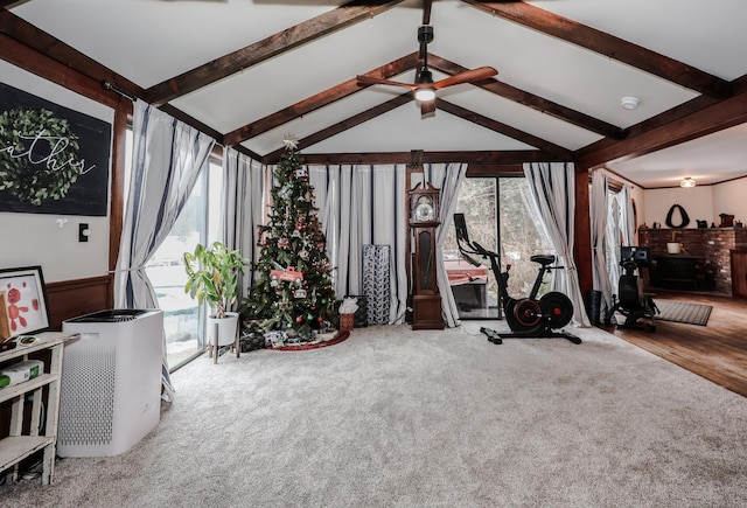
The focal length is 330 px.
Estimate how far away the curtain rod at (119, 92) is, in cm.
240.3
